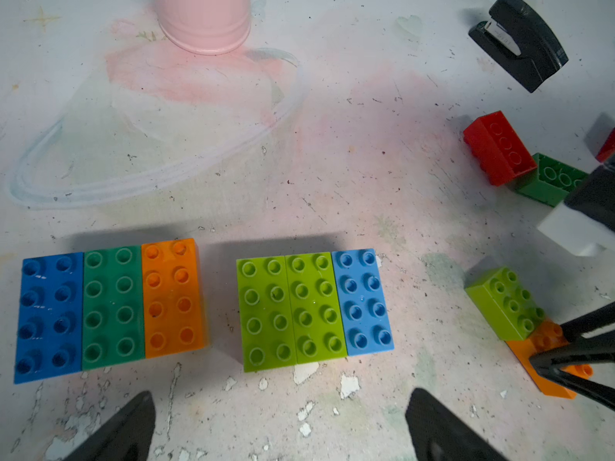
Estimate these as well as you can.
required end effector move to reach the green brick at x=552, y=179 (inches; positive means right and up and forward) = (10.1, 1.2, 7.2)
